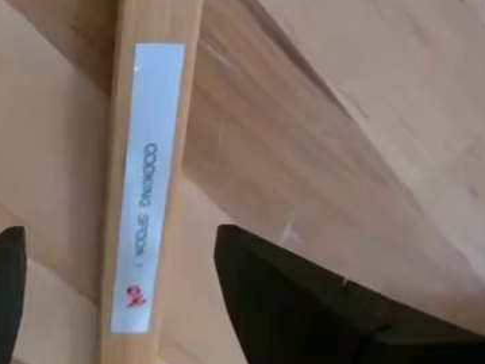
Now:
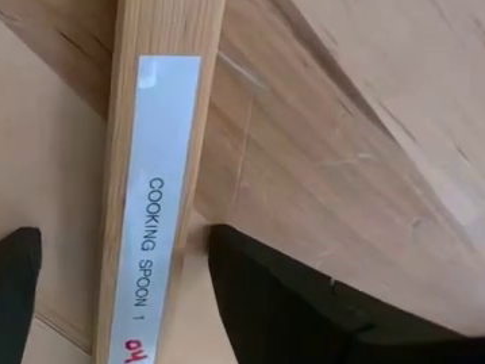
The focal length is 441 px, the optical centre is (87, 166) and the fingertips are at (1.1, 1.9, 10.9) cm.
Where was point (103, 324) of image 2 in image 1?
[108, 275]
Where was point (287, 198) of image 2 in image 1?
[261, 164]
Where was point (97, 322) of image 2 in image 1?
[103, 274]
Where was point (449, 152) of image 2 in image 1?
[394, 125]
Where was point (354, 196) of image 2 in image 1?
[318, 163]
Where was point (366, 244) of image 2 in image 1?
[330, 205]
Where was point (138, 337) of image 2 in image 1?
[138, 283]
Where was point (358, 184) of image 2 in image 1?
[321, 153]
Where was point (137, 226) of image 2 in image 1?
[135, 186]
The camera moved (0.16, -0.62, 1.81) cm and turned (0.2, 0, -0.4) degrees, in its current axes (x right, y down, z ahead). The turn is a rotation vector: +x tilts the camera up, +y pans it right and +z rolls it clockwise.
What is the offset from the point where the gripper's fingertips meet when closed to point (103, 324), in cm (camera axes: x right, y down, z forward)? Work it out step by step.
Match in image 1: (108, 275)
Lens distortion: small
Corrected for the turn = (108, 275) rotated by (-0.2, 0, 0.4) degrees = (107, 277)
Disparity in y = 277 - 324 = -47 px
Pixels from centre = 277 - 166 = 111 px
Depth = (focal length * move down - pixels from centre * move ahead) / disparity = (441 * (-0.62) - 111 * 1.81) / (-47) = (-273.42 - 200.91) / (-47) = -474.33 / (-47) = 10.1 cm
Right of the camera = (x - centre x) * depth / focal length = (103 - 87) * 10.1 / 441 = 0.4 cm
Down from the camera = (y - centre y) * depth / focal length = (324 - 166) * 10.1 / 441 = 3.6 cm
From the fingertips = (right, down, depth) - fingertips = (0.4, 3.6, 10.1) - (1.1, 1.9, 10.9) = (-0.7, 1.7, -0.8) cm
Is that point where the fingertips would close? maybe
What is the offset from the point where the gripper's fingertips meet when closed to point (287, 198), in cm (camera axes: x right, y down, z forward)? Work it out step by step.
Match in image 1: (261, 164)
Lens distortion: small
Corrected for the turn = (261, 164) rotated by (-0.2, 0, 0.4) degrees = (261, 167)
Disparity in y = 167 - 198 = -31 px
Pixels from centre = 167 - 166 = 1 px
Depth = (focal length * move down - pixels from centre * move ahead) / disparity = (441 * (-0.62) - 1 * 1.81) / (-31) = (-273.42 - 1.81) / (-31) = -275.23 / (-31) = 8.9 cm
Right of the camera = (x - centre x) * depth / focal length = (287 - 87) * 8.9 / 441 = 4.0 cm
Down from the camera = (y - centre y) * depth / focal length = (198 - 166) * 8.9 / 441 = 0.6 cm
From the fingertips = (right, down, depth) - fingertips = (4.0, 0.6, 8.9) - (1.1, 1.9, 10.9) = (2.9, -1.3, -2.0) cm
Is that point where the fingertips would close? no
